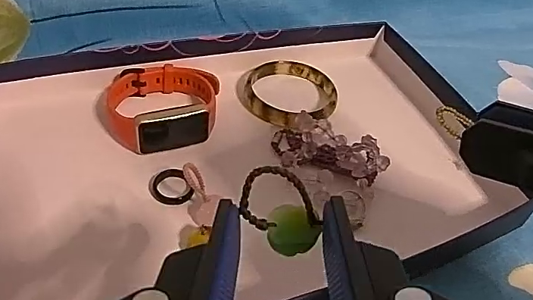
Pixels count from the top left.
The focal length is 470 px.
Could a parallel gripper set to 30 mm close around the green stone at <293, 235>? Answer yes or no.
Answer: yes
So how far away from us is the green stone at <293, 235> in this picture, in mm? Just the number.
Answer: 125
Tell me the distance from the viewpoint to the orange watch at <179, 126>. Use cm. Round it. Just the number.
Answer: 25
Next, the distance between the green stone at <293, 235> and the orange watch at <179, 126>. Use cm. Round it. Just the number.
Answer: 14
